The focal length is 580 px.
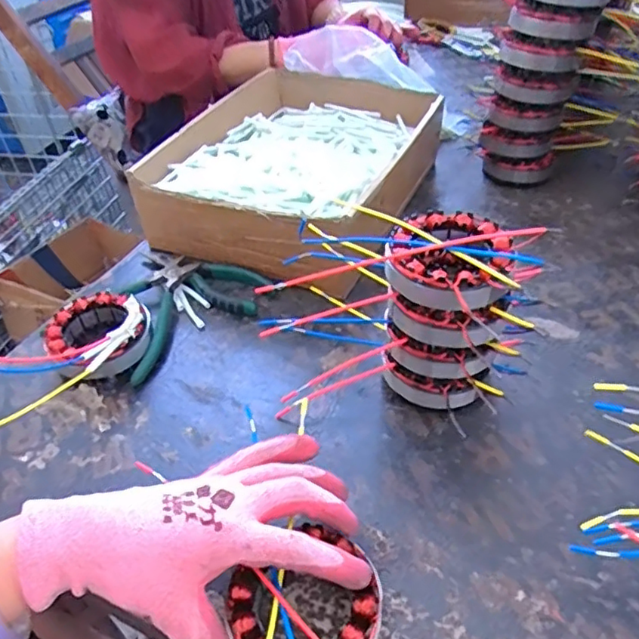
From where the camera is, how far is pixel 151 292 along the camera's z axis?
565 millimetres

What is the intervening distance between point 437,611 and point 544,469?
13.2 cm

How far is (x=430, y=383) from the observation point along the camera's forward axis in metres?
0.44

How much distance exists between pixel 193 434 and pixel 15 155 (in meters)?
1.23

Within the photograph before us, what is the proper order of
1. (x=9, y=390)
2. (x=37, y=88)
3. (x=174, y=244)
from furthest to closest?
1. (x=37, y=88)
2. (x=174, y=244)
3. (x=9, y=390)

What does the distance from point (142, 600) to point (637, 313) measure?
1.551ft

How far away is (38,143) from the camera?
54.13 inches

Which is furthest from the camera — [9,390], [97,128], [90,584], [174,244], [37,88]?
[37,88]

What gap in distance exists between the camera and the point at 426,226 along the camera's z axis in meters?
0.42

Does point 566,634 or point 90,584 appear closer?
point 90,584

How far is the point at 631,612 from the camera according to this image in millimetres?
341

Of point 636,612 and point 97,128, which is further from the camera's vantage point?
point 97,128

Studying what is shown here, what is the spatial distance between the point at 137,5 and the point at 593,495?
913mm

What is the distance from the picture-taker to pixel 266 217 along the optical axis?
527 mm

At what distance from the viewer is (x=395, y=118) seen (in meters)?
0.75

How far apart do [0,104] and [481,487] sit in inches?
53.91

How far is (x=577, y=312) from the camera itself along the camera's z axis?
54.0 centimetres

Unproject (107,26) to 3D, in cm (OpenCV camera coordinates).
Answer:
(-35.2, -48.6, 97.0)

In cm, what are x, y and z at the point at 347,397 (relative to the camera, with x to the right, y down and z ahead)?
(2.3, 6.4, 47.5)

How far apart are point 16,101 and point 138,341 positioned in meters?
1.06

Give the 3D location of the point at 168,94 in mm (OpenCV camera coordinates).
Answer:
(-259, -386, 1004)

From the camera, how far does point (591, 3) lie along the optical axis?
1.902 feet

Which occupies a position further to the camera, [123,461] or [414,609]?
[123,461]
